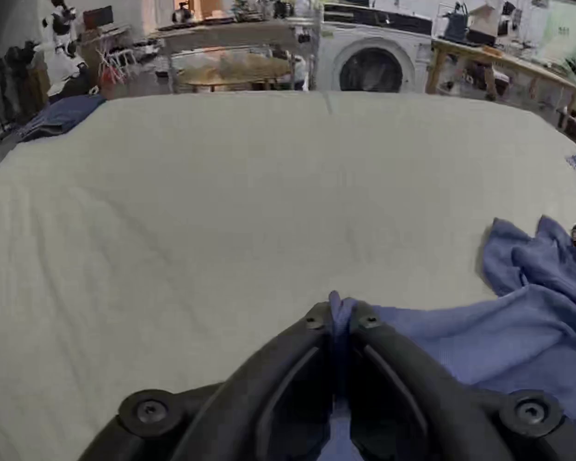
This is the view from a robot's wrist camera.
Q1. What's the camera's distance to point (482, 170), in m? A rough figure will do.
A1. The camera is 0.43 m from point (482, 170).

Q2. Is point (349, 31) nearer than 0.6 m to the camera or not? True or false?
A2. False

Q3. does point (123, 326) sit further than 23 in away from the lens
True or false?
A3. False

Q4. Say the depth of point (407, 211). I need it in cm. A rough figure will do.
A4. Somewhere near 36 cm.

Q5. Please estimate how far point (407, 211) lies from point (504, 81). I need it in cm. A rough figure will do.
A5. approx 458 cm

